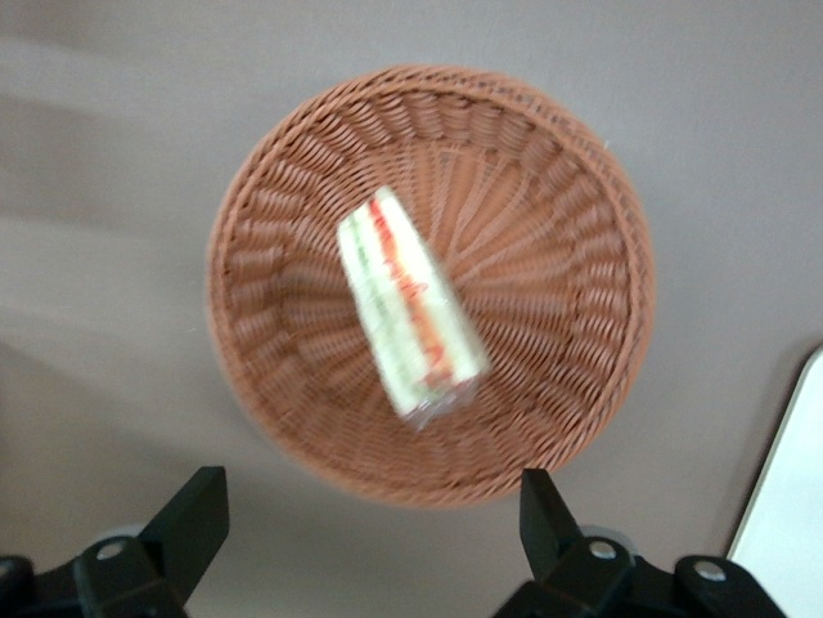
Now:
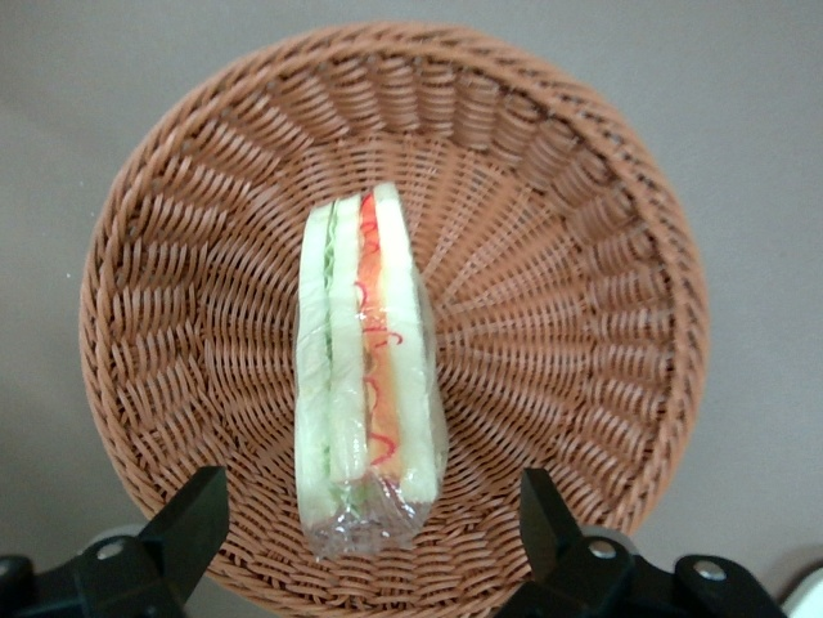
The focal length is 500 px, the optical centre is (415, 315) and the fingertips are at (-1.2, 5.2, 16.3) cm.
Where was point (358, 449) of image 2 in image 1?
[420, 360]
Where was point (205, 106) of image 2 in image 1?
[247, 182]
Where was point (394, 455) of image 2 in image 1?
[443, 355]
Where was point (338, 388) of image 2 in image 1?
[395, 328]
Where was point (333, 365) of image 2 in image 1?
[387, 317]
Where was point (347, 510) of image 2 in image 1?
[426, 398]
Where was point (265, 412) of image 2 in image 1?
[357, 375]
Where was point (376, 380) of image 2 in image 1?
[418, 316]
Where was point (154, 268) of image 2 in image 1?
[250, 302]
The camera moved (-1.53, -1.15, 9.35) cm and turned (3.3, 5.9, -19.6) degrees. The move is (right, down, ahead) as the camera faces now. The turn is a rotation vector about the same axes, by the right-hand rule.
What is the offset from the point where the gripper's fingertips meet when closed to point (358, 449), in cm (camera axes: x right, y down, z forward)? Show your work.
In image 1: (420, 360)
Lens distortion: small
Corrected for the turn = (420, 360) rotated by (-3.3, -5.9, 19.6) degrees = (349, 379)
Disparity in y = 379 - 449 = -70 px
Pixels from centre = 379 - 315 = 64 px
Depth = (focal length * move down - pixels from centre * move ahead) / disparity = (500 * (-1.15) - 64 * 9.35) / (-70) = (-575 - 598.4) / (-70) = -1173.4 / (-70) = 16.8 cm
Right of the camera = (x - centre x) * depth / focal length = (358 - 415) * 16.8 / 500 = -1.9 cm
Down from the camera = (y - centre y) * depth / focal length = (449 - 315) * 16.8 / 500 = 4.5 cm
Offset = (right, down, depth) - fingertips = (-1.9, 4.5, 16.8) - (-1.2, 5.2, 16.3) = (-0.7, -0.7, 0.5) cm
Between the fingers? yes
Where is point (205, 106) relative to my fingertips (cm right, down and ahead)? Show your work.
In image 1: (247, 182)
Lens distortion: small
Corrected for the turn = (247, 182) rotated by (-3.3, -5.9, 19.6) degrees = (243, 150)
Disparity in y = 150 - 106 = 44 px
Pixels from centre = 150 - 315 = -165 px
Depth = (focal length * move down - pixels from centre * move ahead) / disparity = (500 * (-1.15) - (-165) * 9.35) / 44 = (-575 - (-1542.75)) / 44 = 967.75 / 44 = 22.0 cm
Right of the camera = (x - centre x) * depth / focal length = (205 - 415) * 22.0 / 500 = -9.2 cm
Down from the camera = (y - centre y) * depth / focal length = (106 - 315) * 22.0 / 500 = -9.2 cm
Offset = (right, down, depth) - fingertips = (-9.2, -9.2, 22.0) - (-1.2, 5.2, 16.3) = (-8.0, -14.4, 5.7) cm
Between the fingers? no
